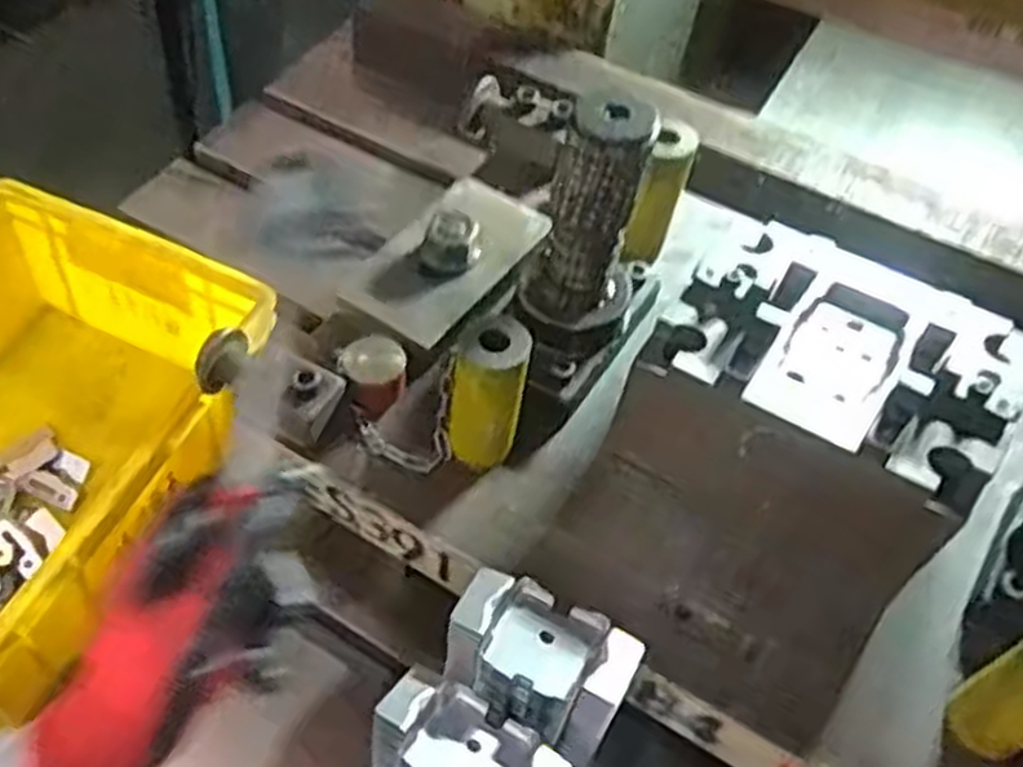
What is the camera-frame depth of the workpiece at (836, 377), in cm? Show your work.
Opposite edges: (868, 292), (799, 429)
Physical size parallel to the image plane ≈ 8.2 cm
Size in the image = √((868 − 799)² + (429 − 292)²) = 153 px
Focal length ≈ 970 px
Distance = focal length × physical size / size in the image = 970 × 8.2 / 153 = 52.0 cm
